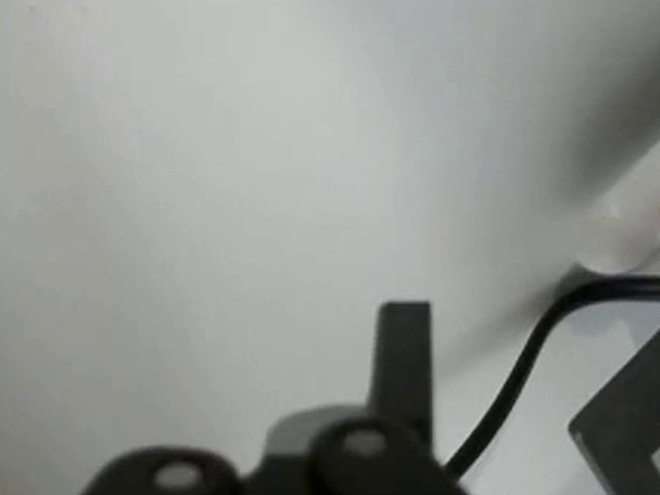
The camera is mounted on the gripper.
Guess how far the point at (226, 269) is from the lens.
=> 27.0 centimeters
Does the point at (314, 50) fall at a range of less than 10 centimeters from the camera? Write 1 for yes and 0 for no.
=> 0
Let me know the depth of the point at (335, 258).
=> 27.9 centimeters
Is the camera more than 10 centimeters away from the point at (183, 74)? Write 1 for yes and 0 for no.
=> 1
Work out how far the point at (521, 13) is from the camera's viewpoint.
=> 28.2 centimeters
So how far away from us is the point at (237, 159) in this picture?
=> 26.5 centimeters
